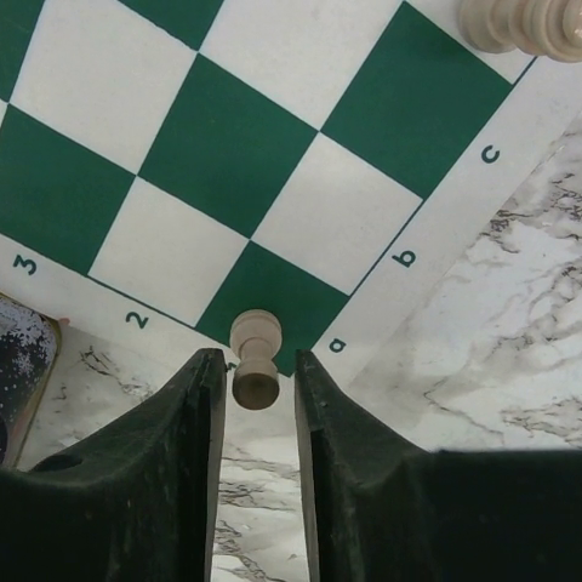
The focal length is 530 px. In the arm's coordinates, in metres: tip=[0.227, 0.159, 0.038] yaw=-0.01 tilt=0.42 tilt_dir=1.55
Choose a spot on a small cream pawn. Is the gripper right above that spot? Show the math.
Small cream pawn: at (254, 327)
Where the gripper would land: (258, 360)
Error right in the picture ≈ -0.002 m
Error up in the picture ≈ 0.001 m
Picture right, in the arm's axes = (cos(yaw), sin(yaw)) = (cos(-0.01), sin(-0.01)) = (1.000, -0.010)
Picture up, in the arm's axes = (-sin(yaw), cos(yaw)) = (0.010, 1.000)
Move = error right × picture right + error up × picture up = -0.002 × (1.000, -0.010) + 0.001 × (0.010, 1.000) = (-0.002, 0.001) m
Goal = tip + move = (0.227, 0.159) + (-0.002, 0.001) = (0.225, 0.160) m
Distance to move = √((-0.002)² + 0.001²) = 0.002 m
Lined up (within 0.02 m)? 0.002 < 0.02, so yes
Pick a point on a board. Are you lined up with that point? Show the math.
Board: at (176, 164)
Where the gripper would land: (258, 360)
Error right in the picture ≈ -0.022 m
Error up in the picture ≈ 0.051 m
Picture right, in the arm's axes = (cos(yaw), sin(yaw)) = (cos(-0.01), sin(-0.01)) = (1.000, -0.010)
Picture up, in the arm's axes = (-sin(yaw), cos(yaw)) = (0.010, 1.000)
Move = error right × picture right + error up × picture up = -0.022 × (1.000, -0.010) + 0.051 × (0.010, 1.000) = (-0.021, 0.051) m
Goal = tip + move = (0.227, 0.159) + (-0.021, 0.051) = (0.206, 0.210) m
Distance to move = √((-0.021)² + 0.051²) = 0.055 m
Lined up (within 0.02 m)? 0.055 ≥ 0.02, so no
